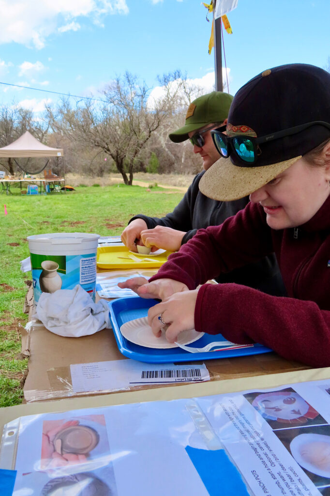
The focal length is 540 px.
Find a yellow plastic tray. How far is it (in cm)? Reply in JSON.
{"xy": [117, 262], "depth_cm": 165.5}
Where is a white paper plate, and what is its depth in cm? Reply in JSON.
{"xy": [148, 337], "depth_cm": 101.8}
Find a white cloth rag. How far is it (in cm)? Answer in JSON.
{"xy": [73, 313], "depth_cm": 107.2}
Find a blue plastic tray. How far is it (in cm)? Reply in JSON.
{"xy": [170, 354], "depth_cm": 97.3}
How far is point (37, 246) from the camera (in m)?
1.09
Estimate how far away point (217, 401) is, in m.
0.80
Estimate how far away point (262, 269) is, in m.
1.72
